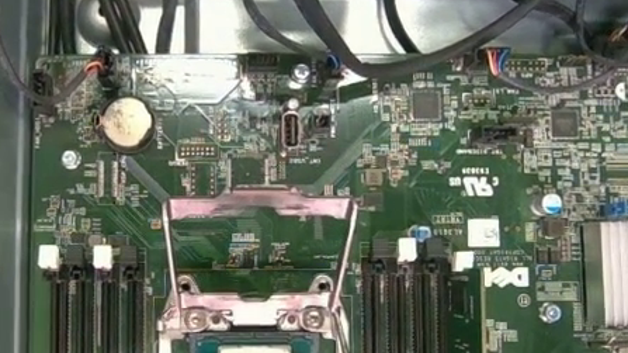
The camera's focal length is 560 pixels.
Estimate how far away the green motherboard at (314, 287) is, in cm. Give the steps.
Real span ~ 22.7 cm
Edges: (30, 287), (583, 287)
Span in pixels = 583 - 30 = 553 px
Depth = focal length * real span / span in pixels = 560 * 22.7 / 553 = 23.0 cm
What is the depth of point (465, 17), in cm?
24.9
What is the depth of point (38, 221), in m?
0.23
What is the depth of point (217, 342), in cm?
22.0
